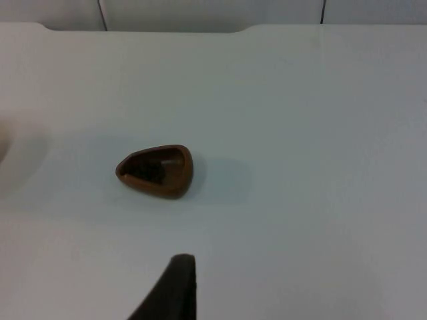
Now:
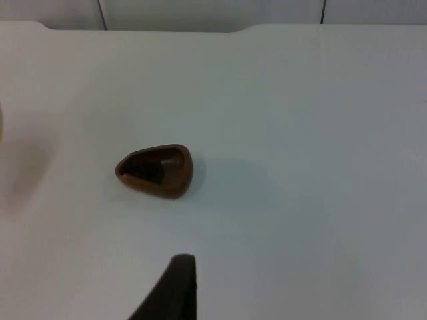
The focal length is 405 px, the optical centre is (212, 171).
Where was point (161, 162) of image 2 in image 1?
[162, 162]
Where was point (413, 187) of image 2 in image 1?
[414, 187]
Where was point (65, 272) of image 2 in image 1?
[65, 273]
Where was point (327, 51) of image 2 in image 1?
[327, 51]
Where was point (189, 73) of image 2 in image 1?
[189, 74]
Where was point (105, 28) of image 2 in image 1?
[106, 29]
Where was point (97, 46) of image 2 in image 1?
[97, 46]
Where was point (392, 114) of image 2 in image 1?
[393, 114]
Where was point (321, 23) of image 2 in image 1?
[321, 23]
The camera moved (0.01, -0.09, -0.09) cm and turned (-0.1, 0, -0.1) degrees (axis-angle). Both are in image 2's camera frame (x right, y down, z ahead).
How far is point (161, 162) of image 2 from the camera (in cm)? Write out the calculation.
Same point in image 1: (162, 162)
Lens distortion: small
Corrected for the turn = (162, 162) rotated by (0.1, 0, 0.1) degrees = (162, 161)
Parallax in x = 162 - 161 = 1 px, too small to triangulate
Depth by eye: about 50.3 cm
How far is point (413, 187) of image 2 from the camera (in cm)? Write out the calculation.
Same point in image 1: (414, 187)
Lens distortion: small
Corrected for the turn = (414, 187) rotated by (0.1, 0, 0.1) degrees = (414, 187)
Parallax in x = 414 - 413 = 1 px, too small to triangulate
Depth by eye: about 47.4 cm
